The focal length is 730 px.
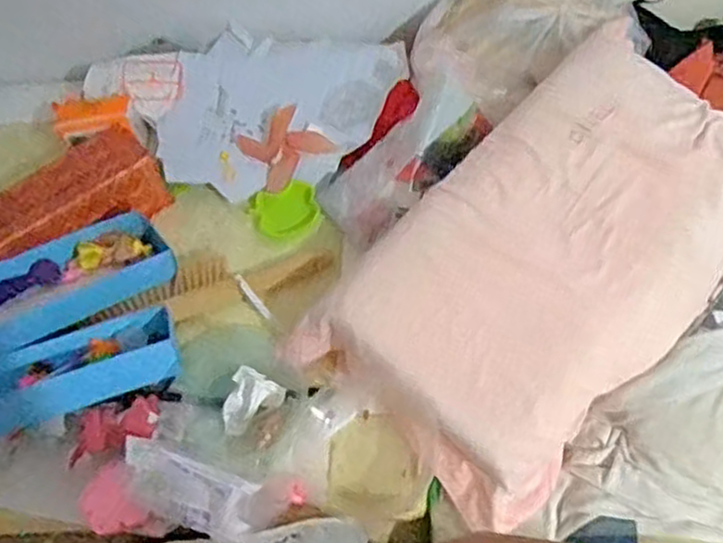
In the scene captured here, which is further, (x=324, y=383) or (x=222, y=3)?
(x=222, y=3)

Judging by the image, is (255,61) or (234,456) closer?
(234,456)

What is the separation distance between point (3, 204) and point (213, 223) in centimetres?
29.7

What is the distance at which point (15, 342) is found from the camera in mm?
1038

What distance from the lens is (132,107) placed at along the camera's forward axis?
119.3 cm

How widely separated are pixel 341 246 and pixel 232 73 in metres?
0.381

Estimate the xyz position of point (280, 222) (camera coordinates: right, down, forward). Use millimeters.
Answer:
(-122, -75, 1129)

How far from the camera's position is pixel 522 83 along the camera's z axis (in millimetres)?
1123

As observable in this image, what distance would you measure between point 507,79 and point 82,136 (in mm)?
666

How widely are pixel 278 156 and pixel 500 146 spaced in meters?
0.368

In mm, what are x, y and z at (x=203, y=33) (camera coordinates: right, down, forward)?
(-272, -409, 1268)

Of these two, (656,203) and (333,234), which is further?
(333,234)

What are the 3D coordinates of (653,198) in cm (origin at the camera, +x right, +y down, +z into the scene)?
(37.1, -9.2, 90.5)

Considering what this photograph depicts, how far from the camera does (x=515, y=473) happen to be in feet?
2.776

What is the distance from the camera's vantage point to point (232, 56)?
1257mm

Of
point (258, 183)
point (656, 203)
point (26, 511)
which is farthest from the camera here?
point (258, 183)

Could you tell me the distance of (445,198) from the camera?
37.21 inches

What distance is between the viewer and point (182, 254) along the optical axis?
1.110 metres

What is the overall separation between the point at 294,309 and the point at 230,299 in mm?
95

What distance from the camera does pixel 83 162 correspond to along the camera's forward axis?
1117 mm

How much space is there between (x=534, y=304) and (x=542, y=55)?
44.1 centimetres

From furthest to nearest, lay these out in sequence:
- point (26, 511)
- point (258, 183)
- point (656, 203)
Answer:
point (258, 183), point (26, 511), point (656, 203)

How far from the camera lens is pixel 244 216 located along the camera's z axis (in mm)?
1149
